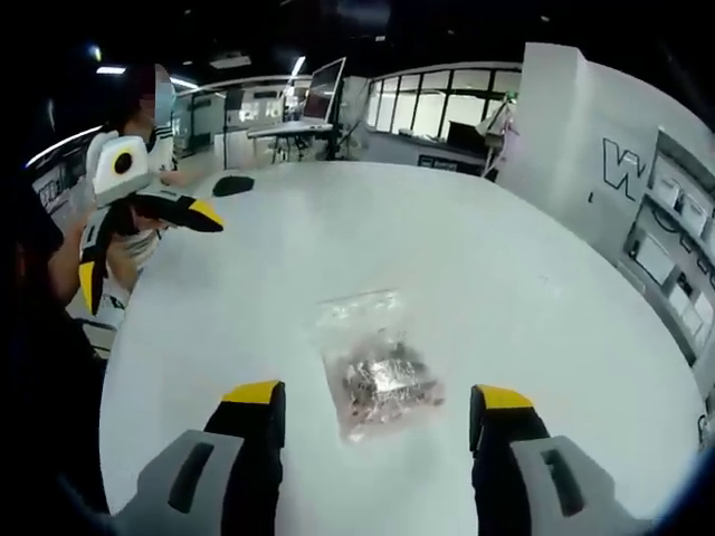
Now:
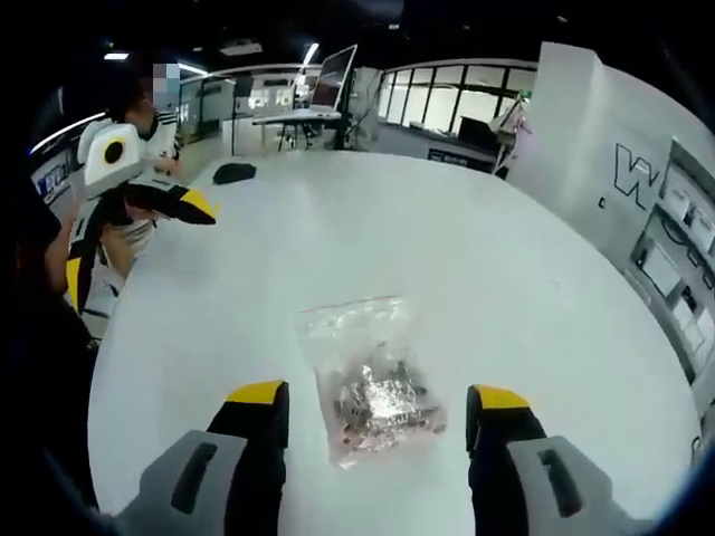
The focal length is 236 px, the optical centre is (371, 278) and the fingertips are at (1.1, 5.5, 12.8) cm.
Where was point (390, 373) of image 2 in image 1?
[391, 353]
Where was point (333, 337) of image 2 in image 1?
[337, 326]
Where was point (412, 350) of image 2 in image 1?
[409, 333]
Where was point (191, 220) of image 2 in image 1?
[199, 228]
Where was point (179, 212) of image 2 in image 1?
[186, 221]
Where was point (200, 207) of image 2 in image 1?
[208, 215]
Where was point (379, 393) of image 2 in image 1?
[382, 370]
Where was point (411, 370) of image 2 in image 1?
[409, 351]
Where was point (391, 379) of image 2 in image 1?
[392, 358]
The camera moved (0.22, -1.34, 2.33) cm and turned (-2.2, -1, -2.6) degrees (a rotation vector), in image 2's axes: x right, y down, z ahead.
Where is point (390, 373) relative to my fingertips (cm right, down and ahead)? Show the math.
Same point in image 1: (391, 353)
Lens distortion: too large to triangulate
Depth ≈ 14.8 cm
Right of the camera ≈ 1.3 cm
Down from the camera ≈ 6.4 cm
Offset = (right, down, depth) − fingertips = (1.3, 6.4, 14.8) − (1.1, 5.5, 12.8) = (0.2, 0.9, 2.0) cm
Between the fingers? no
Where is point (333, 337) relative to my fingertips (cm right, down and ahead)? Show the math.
Same point in image 1: (337, 326)
Lens distortion: small
Corrected for the turn = (337, 326) rotated by (2.2, 1, 2.6) degrees = (339, 315)
Shift in y = 315 − 337 = -22 px
Pixels from centre = 315 − 278 = 37 px
Depth = (focal length × move down − pixels from centre × move ahead) ÷ shift = (236 × (-1.34) − 37 × 2.33) ÷ (-22) = (-316.24 − 86.21) ÷ (-22) = -402.45 ÷ (-22) = 18.3 cm
Right of the camera ≈ -3.1 cm
Down from the camera ≈ 4.8 cm
Offset = (right, down, depth) − fingertips = (-3.1, 4.8, 18.3) − (1.1, 5.5, 12.8) = (-4.2, -0.7, 5.5) cm
Between the fingers? no
